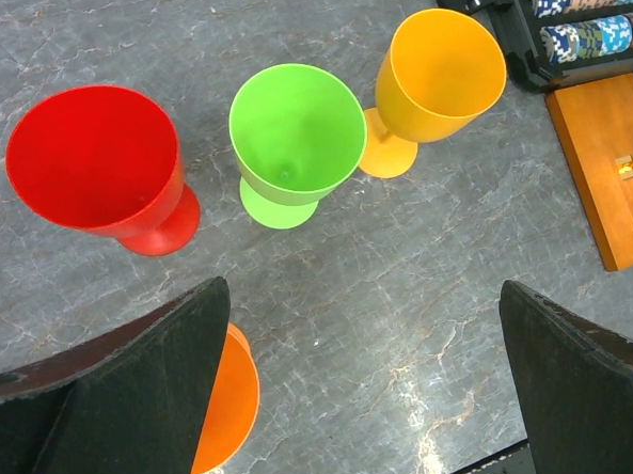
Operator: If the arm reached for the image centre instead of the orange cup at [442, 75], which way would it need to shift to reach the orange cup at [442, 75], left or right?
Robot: right
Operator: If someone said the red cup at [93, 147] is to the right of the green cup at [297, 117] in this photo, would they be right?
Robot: no
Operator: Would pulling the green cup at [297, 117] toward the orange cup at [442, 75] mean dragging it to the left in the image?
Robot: no
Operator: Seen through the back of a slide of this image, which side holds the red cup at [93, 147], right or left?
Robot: right
